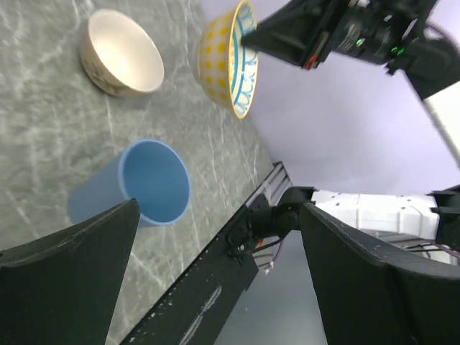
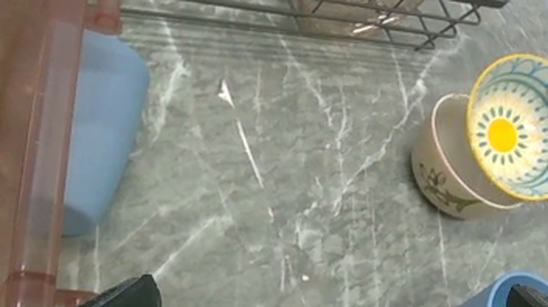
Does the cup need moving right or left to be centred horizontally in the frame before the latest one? right
